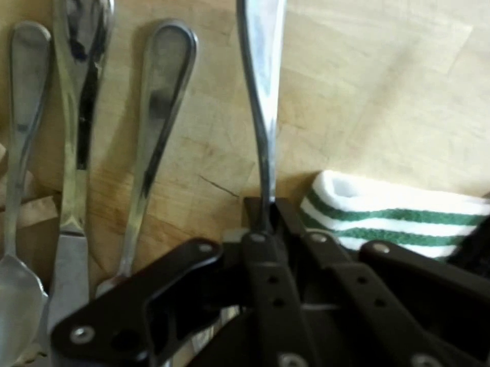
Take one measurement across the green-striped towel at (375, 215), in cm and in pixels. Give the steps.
True size ≈ 8.7 cm
Edges: (302, 202), (469, 233)
Apparent size = sqrt((469 - 302)^2 + (233 - 202)^2) = 170 px
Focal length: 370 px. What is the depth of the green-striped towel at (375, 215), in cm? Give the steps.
Depth = focal length * true size / apparent size = 370 * 8.7 / 170 = 18.9 cm
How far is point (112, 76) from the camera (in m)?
0.172
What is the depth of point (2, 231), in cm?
18.6
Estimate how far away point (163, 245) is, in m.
0.204
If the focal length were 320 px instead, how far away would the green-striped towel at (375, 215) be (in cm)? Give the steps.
Depth = focal length * true size / apparent size = 320 * 8.7 / 170 = 16.4 cm
